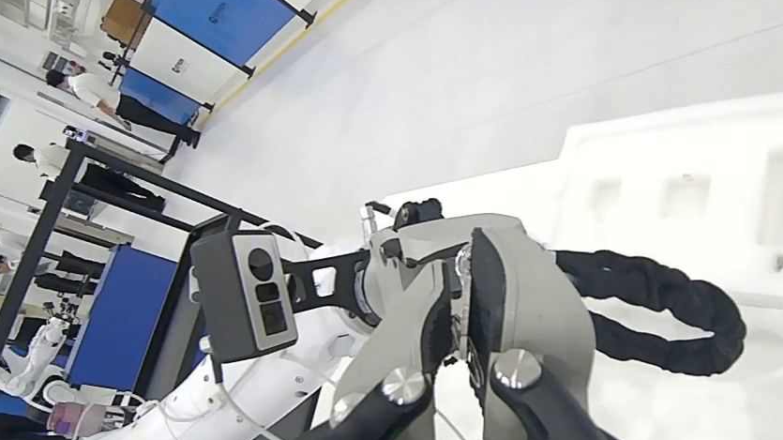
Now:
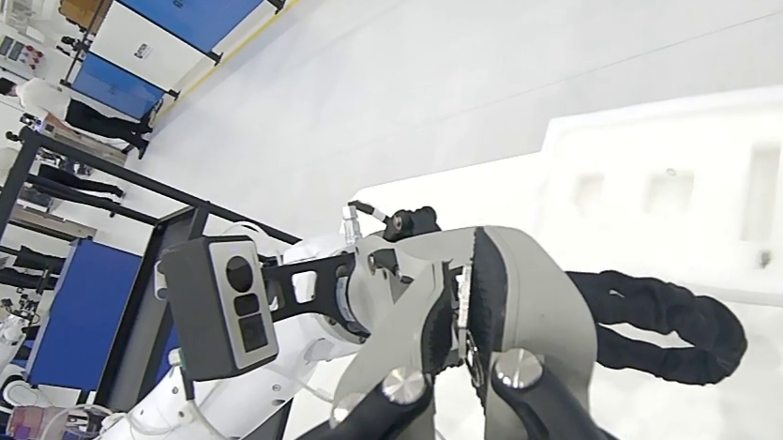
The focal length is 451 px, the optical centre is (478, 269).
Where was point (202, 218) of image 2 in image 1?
[234, 224]
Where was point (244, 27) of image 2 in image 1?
[276, 42]
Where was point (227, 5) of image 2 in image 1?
[260, 20]
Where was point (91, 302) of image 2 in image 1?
[128, 305]
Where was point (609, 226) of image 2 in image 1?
[627, 230]
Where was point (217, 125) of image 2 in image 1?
[249, 136]
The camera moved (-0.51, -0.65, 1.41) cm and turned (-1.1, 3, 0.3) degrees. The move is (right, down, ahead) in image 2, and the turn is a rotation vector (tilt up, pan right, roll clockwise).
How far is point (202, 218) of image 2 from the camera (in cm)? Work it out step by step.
Match in image 1: (234, 224)
Lens distortion: small
Without the rotation = (234, 224) rotated by (1.1, -3, -0.3) degrees = (202, 215)
Disparity in y = 215 − 218 = -3 px, too small to triangulate
Estimated depth ≈ 110.5 cm
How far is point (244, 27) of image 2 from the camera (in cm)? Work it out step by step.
Match in image 1: (276, 42)
Lens distortion: too large to triangulate
Estimated depth ≈ 467.0 cm
